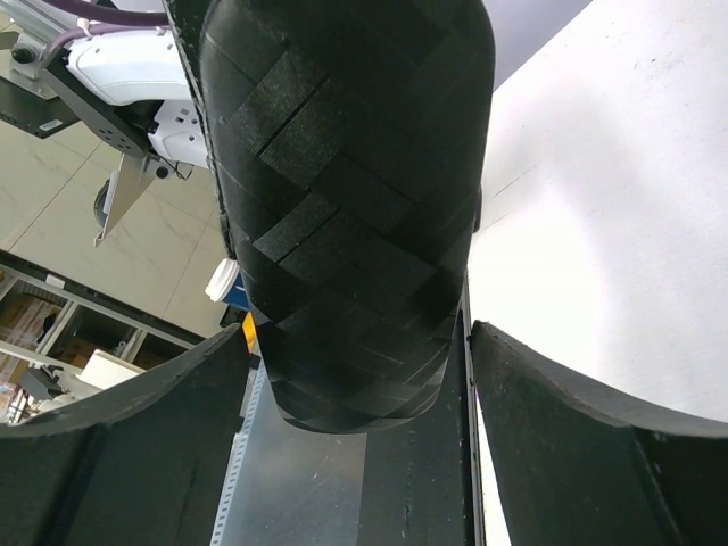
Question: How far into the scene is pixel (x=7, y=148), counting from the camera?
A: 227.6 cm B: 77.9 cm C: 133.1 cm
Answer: A

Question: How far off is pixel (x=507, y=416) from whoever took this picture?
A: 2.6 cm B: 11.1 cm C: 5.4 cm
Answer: B

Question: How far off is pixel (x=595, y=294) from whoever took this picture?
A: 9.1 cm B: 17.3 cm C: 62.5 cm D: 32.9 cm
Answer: D

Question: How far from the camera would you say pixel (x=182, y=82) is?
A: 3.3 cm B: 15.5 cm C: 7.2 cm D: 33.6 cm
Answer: D

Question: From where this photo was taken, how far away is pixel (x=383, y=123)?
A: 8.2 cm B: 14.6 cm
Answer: A

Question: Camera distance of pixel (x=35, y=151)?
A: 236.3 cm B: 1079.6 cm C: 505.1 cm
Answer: A

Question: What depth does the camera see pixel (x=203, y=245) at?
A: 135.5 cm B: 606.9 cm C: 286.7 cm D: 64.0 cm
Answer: C

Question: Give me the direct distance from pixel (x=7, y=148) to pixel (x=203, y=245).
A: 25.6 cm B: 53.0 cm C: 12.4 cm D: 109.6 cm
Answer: D

